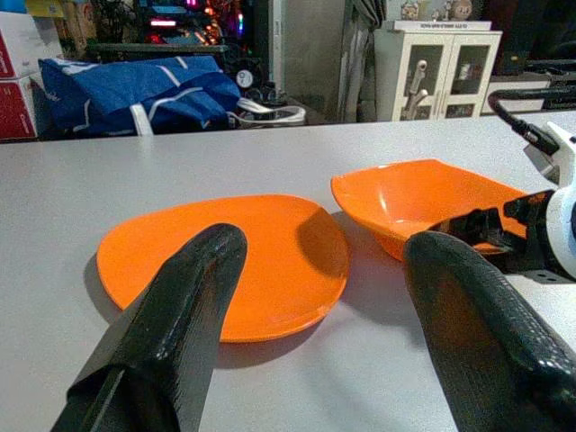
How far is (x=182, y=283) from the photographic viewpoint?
0.070m

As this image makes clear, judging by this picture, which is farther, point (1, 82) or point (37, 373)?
point (1, 82)

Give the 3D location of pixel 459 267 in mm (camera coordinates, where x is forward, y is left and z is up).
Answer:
(78, -36, -11)

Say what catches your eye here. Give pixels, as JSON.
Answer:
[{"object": "plate", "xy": [279, 270]}, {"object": "bowl", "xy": [423, 198]}]

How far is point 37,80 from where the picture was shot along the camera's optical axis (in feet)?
2.409

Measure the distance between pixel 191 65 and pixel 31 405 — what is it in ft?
2.451

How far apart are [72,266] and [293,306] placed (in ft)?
0.687

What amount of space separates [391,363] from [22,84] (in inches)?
30.70

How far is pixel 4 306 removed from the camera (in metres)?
0.286

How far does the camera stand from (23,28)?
2.324 ft

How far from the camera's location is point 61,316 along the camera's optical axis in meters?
0.279

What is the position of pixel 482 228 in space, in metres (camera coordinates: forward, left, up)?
(0.255, -0.134, -0.009)

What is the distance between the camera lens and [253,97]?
962 millimetres

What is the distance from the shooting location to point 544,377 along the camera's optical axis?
0.056 meters

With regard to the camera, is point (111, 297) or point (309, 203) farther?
point (309, 203)

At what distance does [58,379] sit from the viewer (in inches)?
9.15

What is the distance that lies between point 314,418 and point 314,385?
22 mm

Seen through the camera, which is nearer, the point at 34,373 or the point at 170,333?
the point at 170,333
